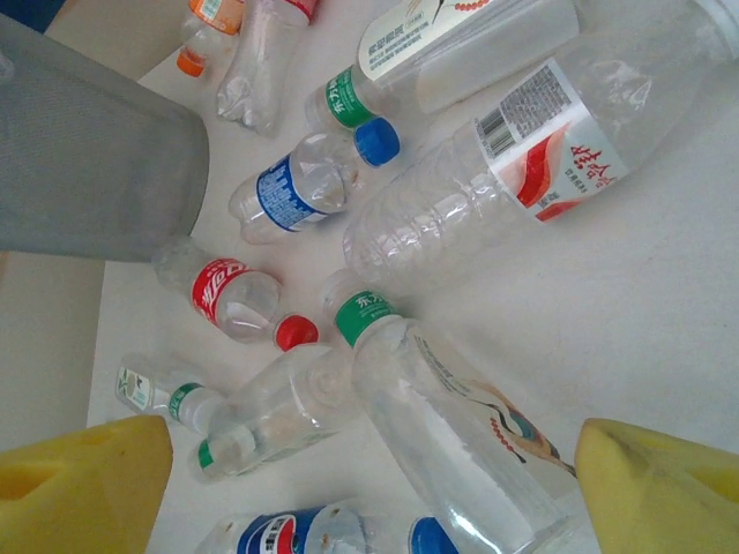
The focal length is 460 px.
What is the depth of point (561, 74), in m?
0.206
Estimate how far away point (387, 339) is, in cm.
26.4
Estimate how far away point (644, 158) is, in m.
0.213
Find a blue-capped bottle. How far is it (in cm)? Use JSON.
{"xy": [308, 185], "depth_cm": 33.3}
